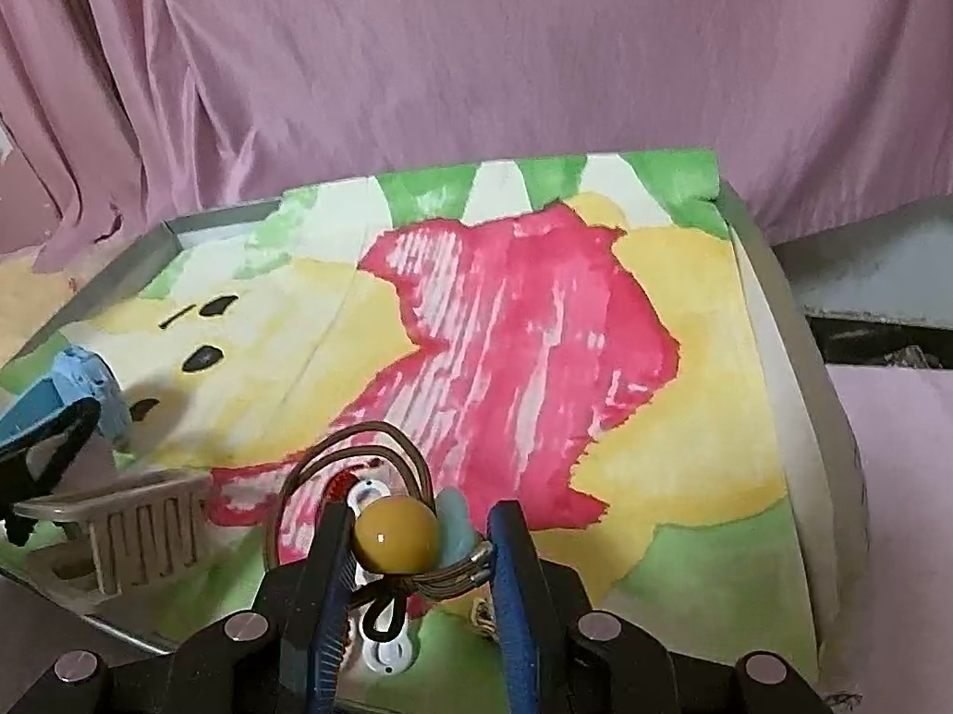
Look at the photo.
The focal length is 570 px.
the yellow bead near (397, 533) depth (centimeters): 10.4
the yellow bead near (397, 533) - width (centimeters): 1.6
